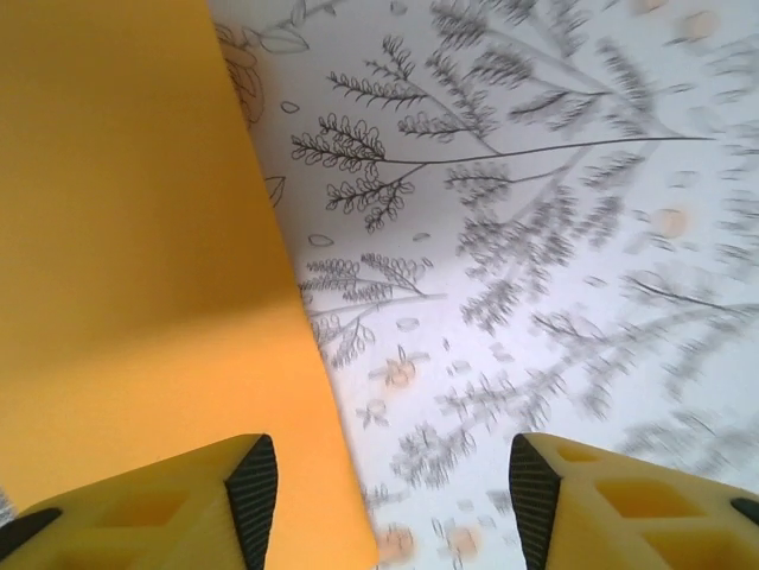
[request] lateral offset of the sheet @ (512, 183) from the end effector's fingertips. Answer in cm. Tell me briefly.
[reply] About 3.6 centimetres right.
[request] lateral offset of the paper @ (157, 341) from the end effector's fingertips. Answer in cm. Tell me briefly.
[reply] About 6.6 centimetres left.
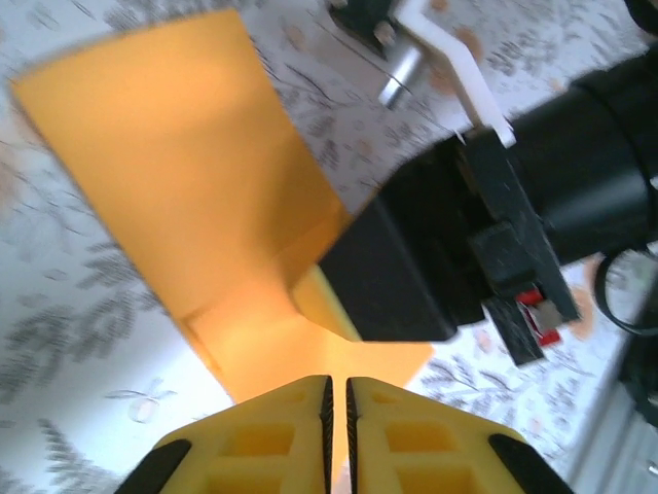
[request] lateral offset of the orange paper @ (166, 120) from the end effector's fingertips. Answer in cm. Tell me briefly.
[reply] About 7.3 centimetres left.
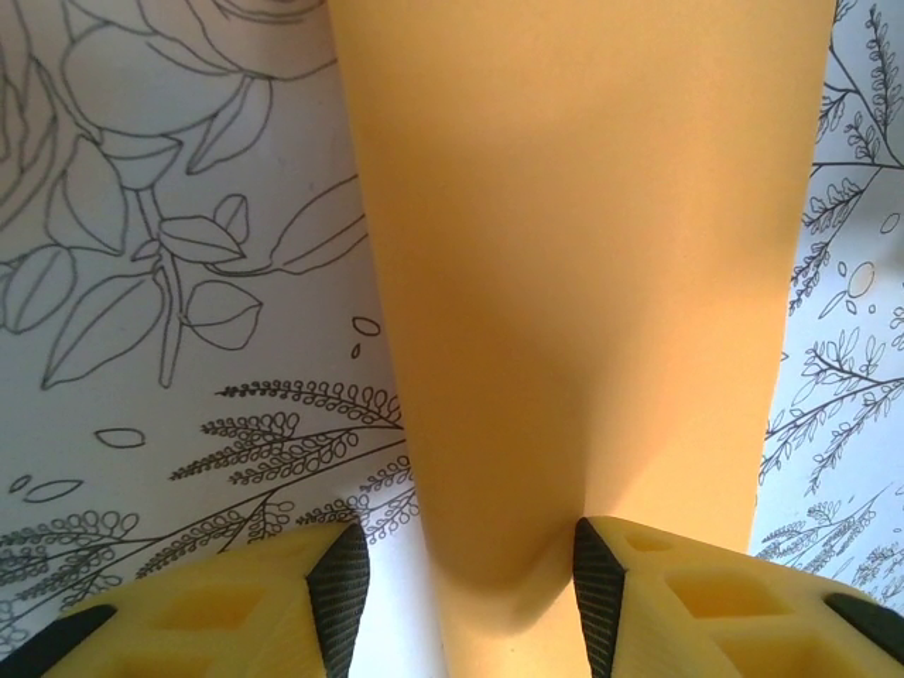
[request] lateral offset of the paper @ (199, 391) from the end effector's fingertips. Answer in cm. Tell me briefly.
[reply] About 3.6 centimetres left.
